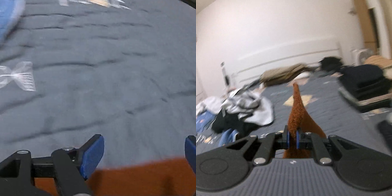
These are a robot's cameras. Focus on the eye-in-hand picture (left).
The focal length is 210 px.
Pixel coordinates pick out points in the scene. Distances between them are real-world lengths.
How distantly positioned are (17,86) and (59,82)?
57mm

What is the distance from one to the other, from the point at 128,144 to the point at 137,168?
0.107 feet

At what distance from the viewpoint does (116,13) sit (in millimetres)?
481

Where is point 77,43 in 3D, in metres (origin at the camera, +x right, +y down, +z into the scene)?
(-0.036, -0.092, 0.349)

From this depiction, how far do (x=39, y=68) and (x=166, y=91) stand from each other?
0.635 feet

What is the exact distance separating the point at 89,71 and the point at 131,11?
0.963 feet

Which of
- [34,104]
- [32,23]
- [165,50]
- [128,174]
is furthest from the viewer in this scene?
[165,50]

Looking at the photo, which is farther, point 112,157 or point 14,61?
point 14,61

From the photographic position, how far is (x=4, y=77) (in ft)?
0.83

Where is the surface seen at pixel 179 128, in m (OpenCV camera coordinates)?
(0.108, 0.041, 0.264)

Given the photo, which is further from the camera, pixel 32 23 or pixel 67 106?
pixel 32 23

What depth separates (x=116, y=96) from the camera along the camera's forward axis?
0.28 meters

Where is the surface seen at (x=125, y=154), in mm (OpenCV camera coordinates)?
(27, 61, 220)

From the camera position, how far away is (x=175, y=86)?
32.8cm

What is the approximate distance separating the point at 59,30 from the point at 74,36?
0.03m

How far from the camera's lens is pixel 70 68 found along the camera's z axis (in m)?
0.30

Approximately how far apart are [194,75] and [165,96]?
11.2cm

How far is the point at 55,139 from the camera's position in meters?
0.21

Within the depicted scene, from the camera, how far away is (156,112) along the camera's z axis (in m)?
0.28

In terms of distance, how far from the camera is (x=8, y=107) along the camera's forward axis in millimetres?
224

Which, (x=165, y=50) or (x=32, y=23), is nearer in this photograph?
(x=32, y=23)

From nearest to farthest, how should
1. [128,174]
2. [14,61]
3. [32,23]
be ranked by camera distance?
1. [128,174]
2. [14,61]
3. [32,23]

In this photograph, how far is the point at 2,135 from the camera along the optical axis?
0.20 m
